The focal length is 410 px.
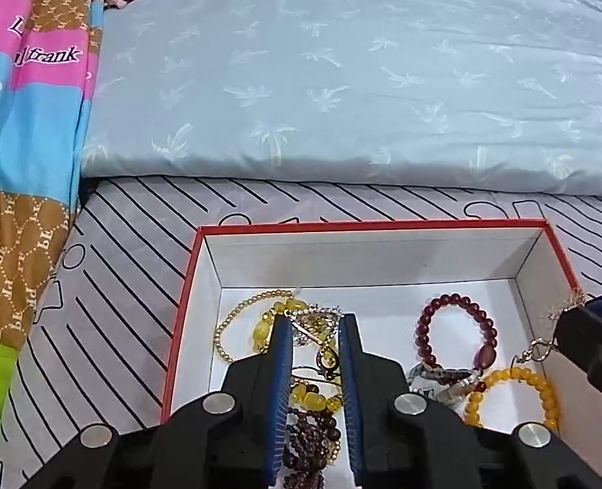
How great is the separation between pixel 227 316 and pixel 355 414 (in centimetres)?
19.9

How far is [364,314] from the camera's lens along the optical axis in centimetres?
26.8

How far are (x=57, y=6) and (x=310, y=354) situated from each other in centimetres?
58.9

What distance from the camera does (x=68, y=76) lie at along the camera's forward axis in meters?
0.37

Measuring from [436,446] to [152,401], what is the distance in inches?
8.31

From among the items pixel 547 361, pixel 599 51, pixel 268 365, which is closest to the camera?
pixel 268 365

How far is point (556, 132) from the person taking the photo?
34.4 centimetres

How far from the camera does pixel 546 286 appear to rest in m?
0.23

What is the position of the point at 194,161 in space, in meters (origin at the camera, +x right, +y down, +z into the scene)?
(-0.091, -0.070, 0.332)

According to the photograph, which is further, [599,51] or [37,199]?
[599,51]

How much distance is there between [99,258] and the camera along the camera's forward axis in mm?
302

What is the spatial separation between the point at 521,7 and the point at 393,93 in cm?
53.5

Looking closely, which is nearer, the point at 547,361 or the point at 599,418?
the point at 599,418

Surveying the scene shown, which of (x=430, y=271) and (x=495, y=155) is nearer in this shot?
(x=430, y=271)

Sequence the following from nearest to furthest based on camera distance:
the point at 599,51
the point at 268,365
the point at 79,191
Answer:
the point at 268,365 < the point at 79,191 < the point at 599,51

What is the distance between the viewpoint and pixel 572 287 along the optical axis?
0.670ft

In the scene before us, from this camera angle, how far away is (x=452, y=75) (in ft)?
1.35

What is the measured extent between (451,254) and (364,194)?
0.11 meters

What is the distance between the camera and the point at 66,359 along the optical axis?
0.24 metres

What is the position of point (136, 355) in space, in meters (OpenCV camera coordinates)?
(-0.110, 0.075, 0.249)

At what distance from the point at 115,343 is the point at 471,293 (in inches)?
9.96

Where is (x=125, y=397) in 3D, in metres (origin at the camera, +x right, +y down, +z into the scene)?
(-0.112, 0.099, 0.230)

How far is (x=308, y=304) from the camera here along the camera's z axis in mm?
272
